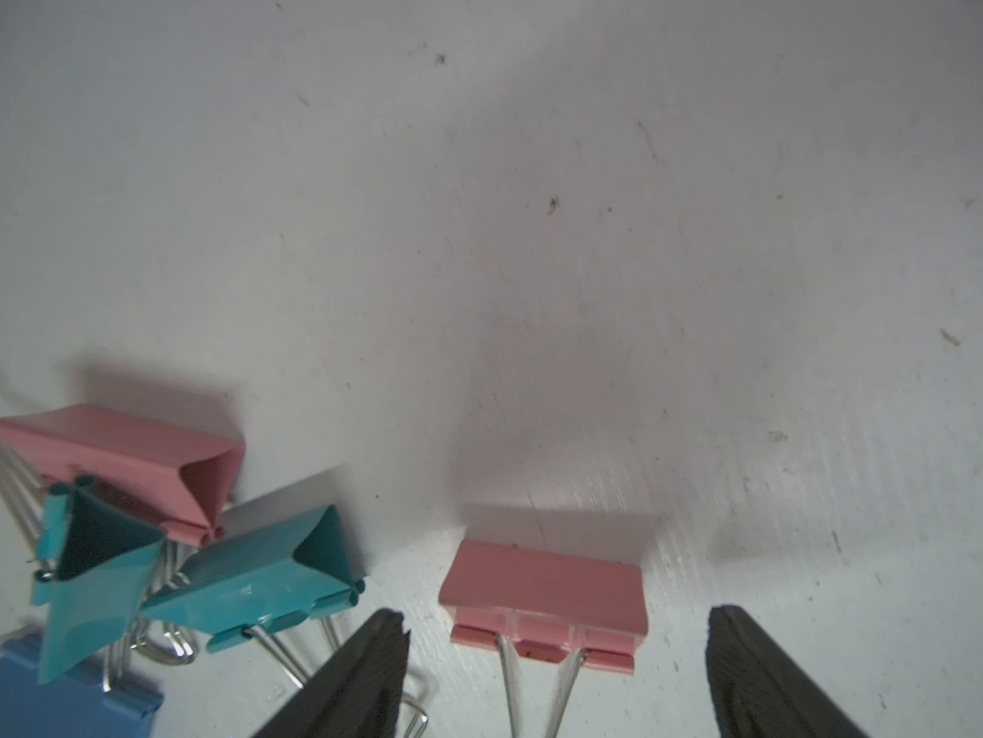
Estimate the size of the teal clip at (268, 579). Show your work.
True size ≈ 5.3 cm
Endpoints: (151, 619), (345, 554)
Size in pixels = sqrt((345 - 151)^2 + (619 - 554)^2) = 205 px
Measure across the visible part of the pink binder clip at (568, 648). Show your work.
True size ≈ 4.5 cm
Endpoints: (452, 630), (633, 659)
Size in pixels = sqrt((633 - 452)^2 + (659 - 630)^2) = 183 px
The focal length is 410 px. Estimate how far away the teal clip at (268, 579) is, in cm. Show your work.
Distance from the camera = focal length * true size / size in pixels = 410 * 5.3 / 205 = 10.6 cm
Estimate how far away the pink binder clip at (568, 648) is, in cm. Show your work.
Distance from the camera = focal length * true size / size in pixels = 410 * 4.5 / 183 = 10.1 cm
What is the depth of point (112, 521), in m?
0.101
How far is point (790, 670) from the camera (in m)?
0.069
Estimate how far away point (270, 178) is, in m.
0.099
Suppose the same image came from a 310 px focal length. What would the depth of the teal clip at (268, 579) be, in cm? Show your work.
Distance from the camera = focal length * true size / size in pixels = 310 * 5.3 / 205 = 8.0 cm
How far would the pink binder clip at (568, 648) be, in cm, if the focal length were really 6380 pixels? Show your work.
Distance from the camera = focal length * true size / size in pixels = 6380 * 4.5 / 183 = 156.9 cm
